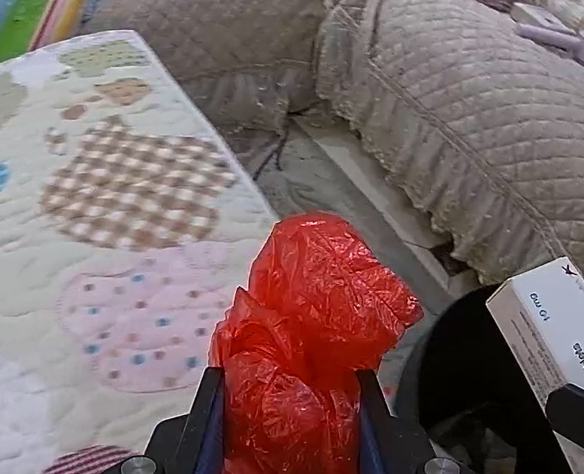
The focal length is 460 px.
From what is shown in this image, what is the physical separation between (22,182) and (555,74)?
80.2cm

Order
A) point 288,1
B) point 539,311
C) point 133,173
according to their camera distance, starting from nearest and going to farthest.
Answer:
point 539,311 < point 133,173 < point 288,1

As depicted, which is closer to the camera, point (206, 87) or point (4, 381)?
point (4, 381)

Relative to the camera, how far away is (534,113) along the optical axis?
0.657 meters

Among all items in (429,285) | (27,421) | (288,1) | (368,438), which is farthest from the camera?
(288,1)

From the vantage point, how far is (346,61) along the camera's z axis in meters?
1.043

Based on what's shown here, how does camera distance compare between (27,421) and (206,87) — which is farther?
(206,87)

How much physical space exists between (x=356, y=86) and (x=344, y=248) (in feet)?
3.295

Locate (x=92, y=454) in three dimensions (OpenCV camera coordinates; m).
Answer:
(-0.089, 0.095, 0.176)

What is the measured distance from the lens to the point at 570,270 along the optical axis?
171 millimetres

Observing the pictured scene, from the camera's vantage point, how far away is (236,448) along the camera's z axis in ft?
0.337

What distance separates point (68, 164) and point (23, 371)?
0.511 feet

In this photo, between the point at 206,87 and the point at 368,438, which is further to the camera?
the point at 206,87

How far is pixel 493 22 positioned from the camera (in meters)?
0.813

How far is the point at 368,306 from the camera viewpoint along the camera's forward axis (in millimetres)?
110

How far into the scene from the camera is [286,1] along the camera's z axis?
38.28 inches

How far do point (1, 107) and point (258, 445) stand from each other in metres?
0.388

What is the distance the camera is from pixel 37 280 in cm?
23.3

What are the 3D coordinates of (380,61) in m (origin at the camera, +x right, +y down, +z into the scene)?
(0.191, -0.383, 0.944)

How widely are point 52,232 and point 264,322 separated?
0.201 metres

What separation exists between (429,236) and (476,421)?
2.033ft

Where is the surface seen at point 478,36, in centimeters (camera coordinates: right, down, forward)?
(35.0, -38.5, 77.1)

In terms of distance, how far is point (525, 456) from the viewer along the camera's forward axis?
0.350 m
